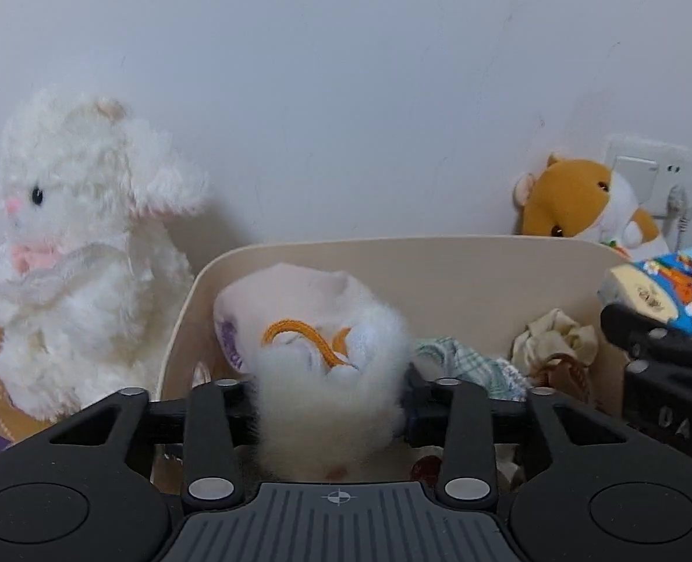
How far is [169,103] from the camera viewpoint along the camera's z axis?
0.272 meters

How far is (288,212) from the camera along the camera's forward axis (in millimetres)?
343

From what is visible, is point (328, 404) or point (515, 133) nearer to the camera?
point (328, 404)

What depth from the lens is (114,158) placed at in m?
0.210

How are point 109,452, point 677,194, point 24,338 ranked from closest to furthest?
point 109,452 → point 24,338 → point 677,194

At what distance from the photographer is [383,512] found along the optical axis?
0.059 m

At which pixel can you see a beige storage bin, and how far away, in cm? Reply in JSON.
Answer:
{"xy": [399, 249], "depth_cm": 27.6}

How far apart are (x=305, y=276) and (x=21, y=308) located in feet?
0.611

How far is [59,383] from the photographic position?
0.248 meters

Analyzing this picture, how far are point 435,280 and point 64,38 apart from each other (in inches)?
12.44

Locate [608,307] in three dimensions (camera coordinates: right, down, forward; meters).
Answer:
(0.116, 0.013, 0.167)

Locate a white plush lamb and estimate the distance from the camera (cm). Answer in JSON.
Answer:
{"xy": [78, 249], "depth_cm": 19.8}

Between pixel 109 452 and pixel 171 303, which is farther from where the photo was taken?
pixel 171 303

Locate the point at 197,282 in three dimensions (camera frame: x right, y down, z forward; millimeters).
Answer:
(-80, 1, 226)

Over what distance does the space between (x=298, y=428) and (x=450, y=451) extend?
48mm

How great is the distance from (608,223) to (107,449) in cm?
35.2

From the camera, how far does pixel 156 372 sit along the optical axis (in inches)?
9.81

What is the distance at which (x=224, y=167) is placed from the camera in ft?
1.017

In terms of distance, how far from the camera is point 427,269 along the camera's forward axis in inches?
11.25

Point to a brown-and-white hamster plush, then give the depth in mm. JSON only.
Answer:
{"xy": [585, 203], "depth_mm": 306}

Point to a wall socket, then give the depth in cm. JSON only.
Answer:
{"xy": [649, 168], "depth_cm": 37.4}
